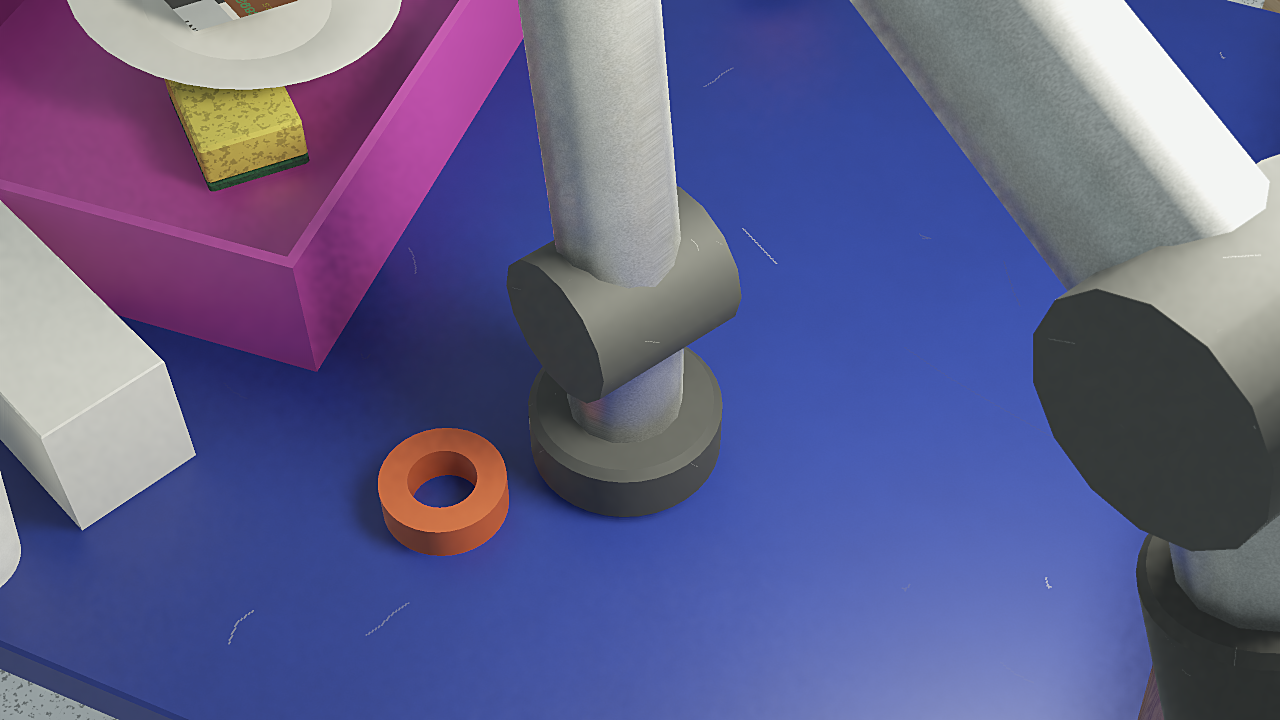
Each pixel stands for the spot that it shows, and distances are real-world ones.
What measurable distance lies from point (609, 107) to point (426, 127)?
28.6cm

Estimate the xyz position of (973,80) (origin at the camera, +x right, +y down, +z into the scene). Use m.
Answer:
(0.080, -0.067, 0.407)

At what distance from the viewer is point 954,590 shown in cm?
76.1

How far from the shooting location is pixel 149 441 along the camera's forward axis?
2.559 ft

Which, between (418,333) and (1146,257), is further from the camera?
(418,333)

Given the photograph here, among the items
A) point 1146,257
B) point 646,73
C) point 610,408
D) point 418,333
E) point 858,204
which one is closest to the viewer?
point 1146,257

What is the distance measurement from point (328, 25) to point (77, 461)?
0.320m

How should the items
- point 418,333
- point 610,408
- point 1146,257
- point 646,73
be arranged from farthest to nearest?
1. point 418,333
2. point 610,408
3. point 646,73
4. point 1146,257

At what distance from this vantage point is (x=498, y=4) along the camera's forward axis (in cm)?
95.2

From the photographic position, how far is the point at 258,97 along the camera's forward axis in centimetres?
92.1

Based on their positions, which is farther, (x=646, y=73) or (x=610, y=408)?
(x=610, y=408)

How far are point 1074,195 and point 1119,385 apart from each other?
0.045 meters

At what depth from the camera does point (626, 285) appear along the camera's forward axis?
0.693m

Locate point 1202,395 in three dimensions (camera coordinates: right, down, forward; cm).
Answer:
(12.1, 0.8, 36.7)

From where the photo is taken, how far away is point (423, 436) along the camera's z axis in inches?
31.22

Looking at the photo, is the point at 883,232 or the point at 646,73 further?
the point at 883,232

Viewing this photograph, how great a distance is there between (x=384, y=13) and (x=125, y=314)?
0.227 metres

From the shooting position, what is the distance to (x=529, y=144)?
0.947 meters

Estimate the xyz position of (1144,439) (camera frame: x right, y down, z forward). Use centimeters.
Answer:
(11.5, 1.8, 39.0)

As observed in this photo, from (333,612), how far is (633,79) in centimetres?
28.3

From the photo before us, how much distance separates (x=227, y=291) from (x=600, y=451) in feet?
0.659

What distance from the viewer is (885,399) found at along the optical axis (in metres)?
0.831

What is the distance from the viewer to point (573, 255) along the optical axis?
0.690m
